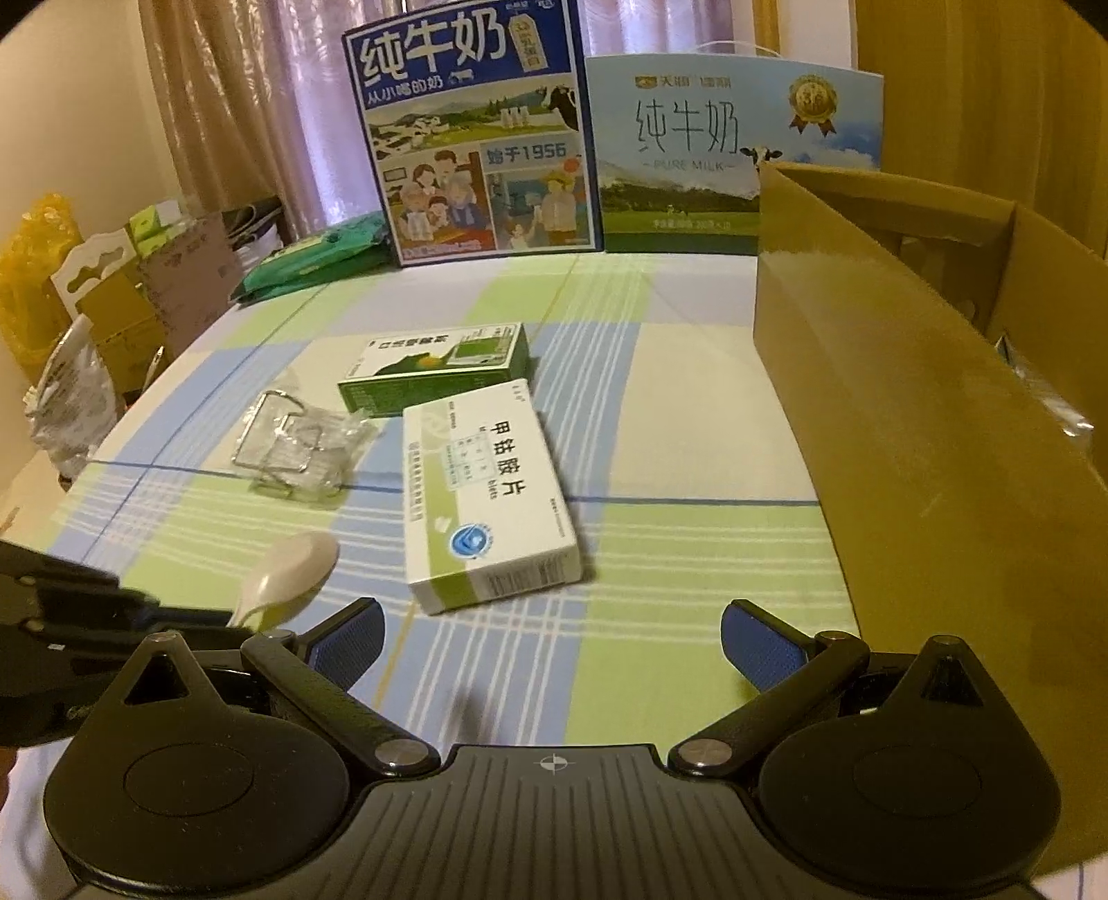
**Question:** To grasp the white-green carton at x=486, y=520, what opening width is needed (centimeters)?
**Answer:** 7.0

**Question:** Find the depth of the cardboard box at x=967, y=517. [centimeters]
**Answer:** 10.3

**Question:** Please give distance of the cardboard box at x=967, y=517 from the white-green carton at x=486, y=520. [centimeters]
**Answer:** 17.9

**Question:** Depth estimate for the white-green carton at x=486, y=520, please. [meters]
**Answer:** 0.219

